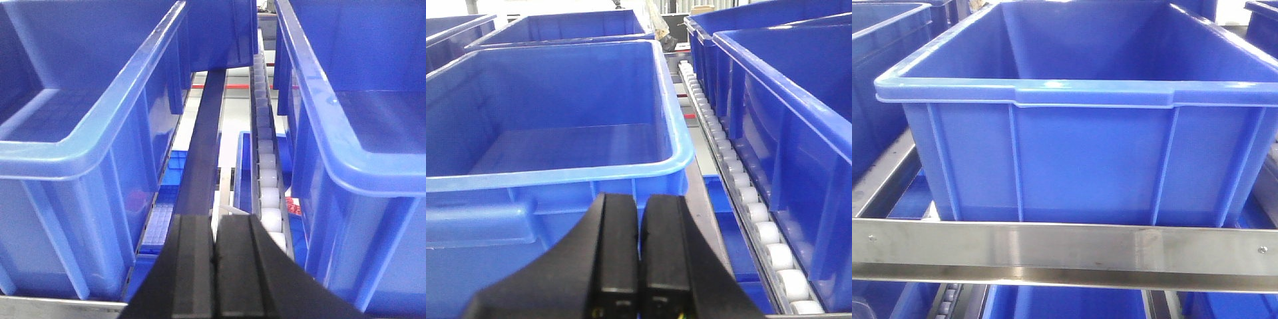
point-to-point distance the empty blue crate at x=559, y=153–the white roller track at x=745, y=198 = 30.5 cm
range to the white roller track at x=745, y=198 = 45.8 cm
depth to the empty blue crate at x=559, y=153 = 56.1 cm
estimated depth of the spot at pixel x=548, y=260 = 7.6 cm
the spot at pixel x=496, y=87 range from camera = 59.8 cm
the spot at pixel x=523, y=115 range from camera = 62.9 cm
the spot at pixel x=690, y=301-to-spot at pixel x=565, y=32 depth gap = 98.4 cm
